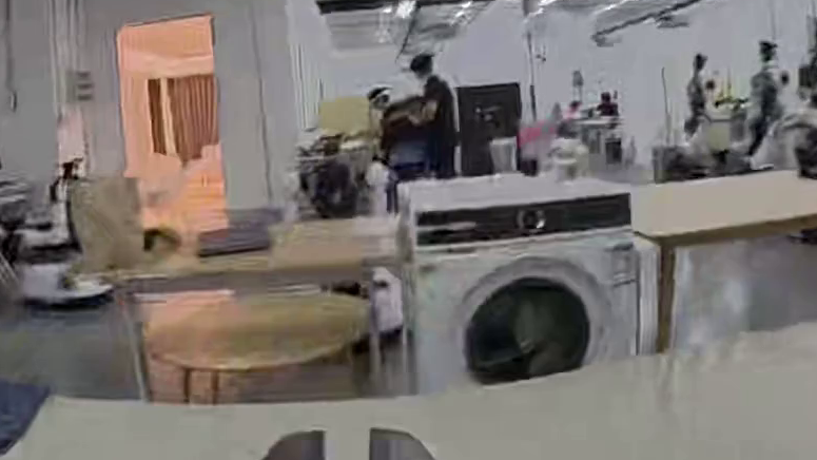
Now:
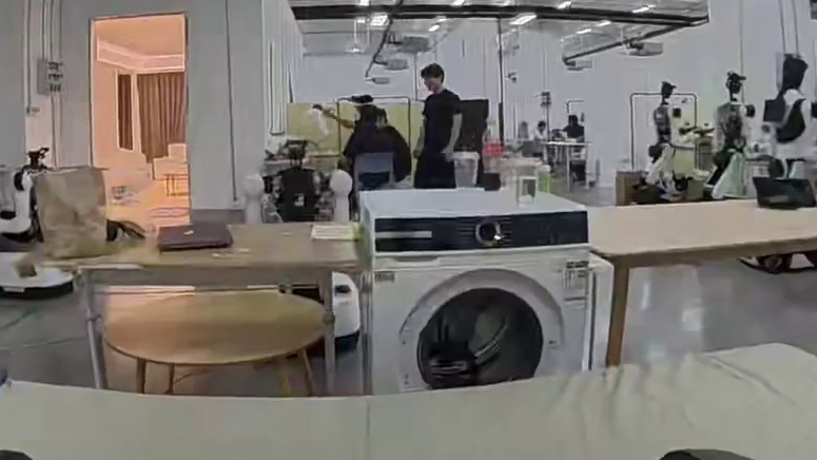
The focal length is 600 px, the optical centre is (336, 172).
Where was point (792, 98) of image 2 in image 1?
out of view
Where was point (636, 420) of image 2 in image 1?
[688, 407]
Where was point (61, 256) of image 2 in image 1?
[100, 267]
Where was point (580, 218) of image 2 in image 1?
[622, 201]
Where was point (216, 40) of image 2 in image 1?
[243, 39]
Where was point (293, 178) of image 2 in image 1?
[329, 174]
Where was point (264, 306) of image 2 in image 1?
[306, 307]
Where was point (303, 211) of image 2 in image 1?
[340, 207]
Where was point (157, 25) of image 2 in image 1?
[183, 29]
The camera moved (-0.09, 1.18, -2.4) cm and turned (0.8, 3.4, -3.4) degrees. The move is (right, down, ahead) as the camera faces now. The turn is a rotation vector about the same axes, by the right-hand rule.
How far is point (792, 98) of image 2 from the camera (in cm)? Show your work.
Same point in image 1: out of view, so can't triangulate
Estimated depth ≈ 346.3 cm
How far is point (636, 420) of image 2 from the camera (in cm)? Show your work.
Same point in image 1: (688, 407)
Lens distortion: too large to triangulate
Estimated depth ≈ 88.1 cm
